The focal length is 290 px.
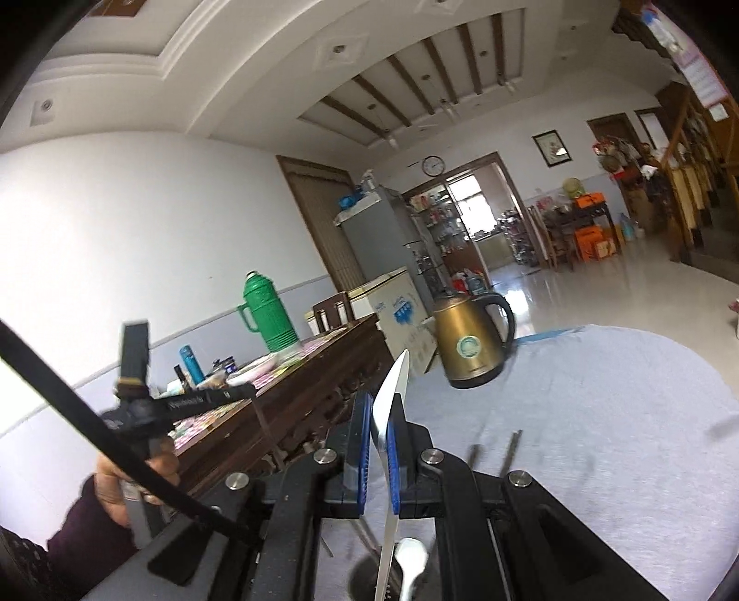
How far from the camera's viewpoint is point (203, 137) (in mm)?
1778

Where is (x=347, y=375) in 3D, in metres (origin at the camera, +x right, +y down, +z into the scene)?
(-0.087, 0.160, 0.902)

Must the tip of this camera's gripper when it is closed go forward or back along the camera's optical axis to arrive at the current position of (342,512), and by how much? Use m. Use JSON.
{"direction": "back", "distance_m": 0.060}

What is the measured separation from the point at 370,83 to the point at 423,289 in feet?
8.015

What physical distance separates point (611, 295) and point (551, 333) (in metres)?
2.149

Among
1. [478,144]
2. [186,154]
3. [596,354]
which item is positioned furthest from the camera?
[478,144]

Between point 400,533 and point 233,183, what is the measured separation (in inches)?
103.11

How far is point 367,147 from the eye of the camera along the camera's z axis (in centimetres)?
374.9

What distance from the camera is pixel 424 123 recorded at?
3474 mm

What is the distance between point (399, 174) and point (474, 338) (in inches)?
186.31

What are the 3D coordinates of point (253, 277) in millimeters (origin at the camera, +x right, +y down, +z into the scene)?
(-466, -188, 1017)

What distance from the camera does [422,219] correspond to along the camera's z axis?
15.124ft

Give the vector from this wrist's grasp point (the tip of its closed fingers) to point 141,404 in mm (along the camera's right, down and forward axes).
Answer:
(-199, 30, 45)

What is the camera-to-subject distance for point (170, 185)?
4.792 feet

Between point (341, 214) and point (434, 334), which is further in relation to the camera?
point (341, 214)

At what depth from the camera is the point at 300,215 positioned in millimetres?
2745

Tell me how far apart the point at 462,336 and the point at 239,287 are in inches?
67.71

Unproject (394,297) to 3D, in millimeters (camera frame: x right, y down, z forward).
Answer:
(165, -238, 2377)

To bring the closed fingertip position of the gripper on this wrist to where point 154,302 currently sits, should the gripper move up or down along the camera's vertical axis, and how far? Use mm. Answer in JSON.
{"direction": "up", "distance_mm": 170}

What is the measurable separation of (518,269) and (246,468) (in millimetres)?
5064

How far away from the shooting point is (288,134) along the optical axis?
2488mm

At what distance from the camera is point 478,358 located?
639 mm

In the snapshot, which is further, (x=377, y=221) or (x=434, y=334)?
(x=377, y=221)

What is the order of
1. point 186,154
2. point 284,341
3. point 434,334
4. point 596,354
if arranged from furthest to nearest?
1. point 186,154
2. point 284,341
3. point 434,334
4. point 596,354

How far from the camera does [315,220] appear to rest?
2.928 m

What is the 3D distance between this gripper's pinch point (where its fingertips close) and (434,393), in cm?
64.5

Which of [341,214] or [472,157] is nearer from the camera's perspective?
[341,214]
